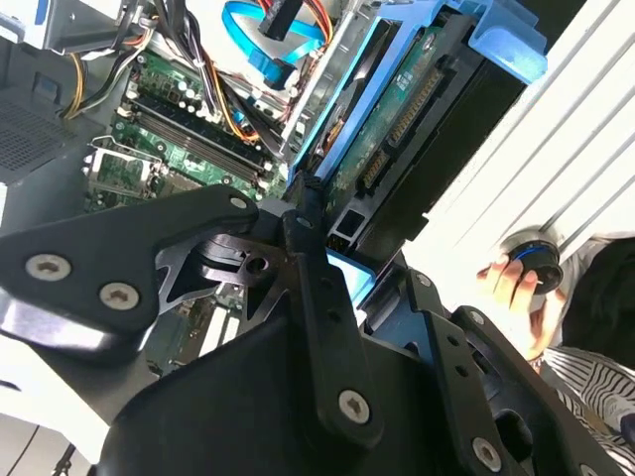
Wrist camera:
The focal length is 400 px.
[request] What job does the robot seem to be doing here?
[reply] working on the inside of a computer
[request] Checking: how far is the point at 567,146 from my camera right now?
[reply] 41.7 cm
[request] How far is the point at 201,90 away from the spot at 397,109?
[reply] 30.7 cm
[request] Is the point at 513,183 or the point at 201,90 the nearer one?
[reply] the point at 201,90
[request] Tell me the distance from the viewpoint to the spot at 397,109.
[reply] 11.4 cm
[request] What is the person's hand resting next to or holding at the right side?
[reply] a round black knob-like object
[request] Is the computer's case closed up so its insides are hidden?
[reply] No, the case is open and the parts inside are showing.
